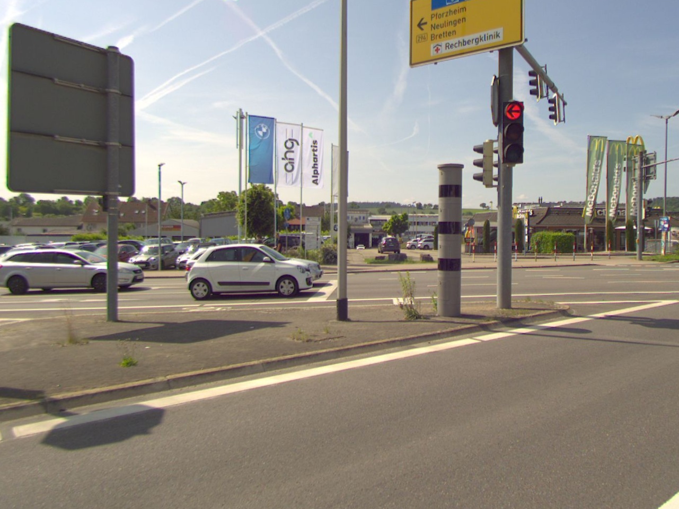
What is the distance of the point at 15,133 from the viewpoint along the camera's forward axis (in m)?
9.45

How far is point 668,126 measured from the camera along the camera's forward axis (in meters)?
30.0

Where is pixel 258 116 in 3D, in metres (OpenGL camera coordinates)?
(-4.30, 7.18, -28.62)

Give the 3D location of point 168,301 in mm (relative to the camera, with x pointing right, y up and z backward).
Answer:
(-4734, -1253, -15270)

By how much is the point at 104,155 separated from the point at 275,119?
2002 centimetres

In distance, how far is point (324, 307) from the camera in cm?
1154

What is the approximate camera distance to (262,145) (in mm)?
28466

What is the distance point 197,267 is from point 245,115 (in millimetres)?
14768

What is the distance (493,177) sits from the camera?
32.6 ft

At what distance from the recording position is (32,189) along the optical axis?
9.76 meters

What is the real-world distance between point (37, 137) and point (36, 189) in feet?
2.92

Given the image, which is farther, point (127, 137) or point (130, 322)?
point (127, 137)

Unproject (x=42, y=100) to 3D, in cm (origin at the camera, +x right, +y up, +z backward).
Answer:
(-526, 265, -973)

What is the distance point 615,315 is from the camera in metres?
9.13

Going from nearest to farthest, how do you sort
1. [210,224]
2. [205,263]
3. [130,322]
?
[130,322], [205,263], [210,224]

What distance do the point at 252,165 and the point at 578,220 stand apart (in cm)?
3621

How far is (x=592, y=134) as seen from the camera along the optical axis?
130 ft

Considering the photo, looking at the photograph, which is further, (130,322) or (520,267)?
(520,267)

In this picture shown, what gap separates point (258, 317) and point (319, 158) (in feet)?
75.4

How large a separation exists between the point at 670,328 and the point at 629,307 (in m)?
2.25

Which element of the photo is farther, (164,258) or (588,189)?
(588,189)

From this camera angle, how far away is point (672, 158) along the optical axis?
27060 mm

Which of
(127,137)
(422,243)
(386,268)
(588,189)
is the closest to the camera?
(127,137)
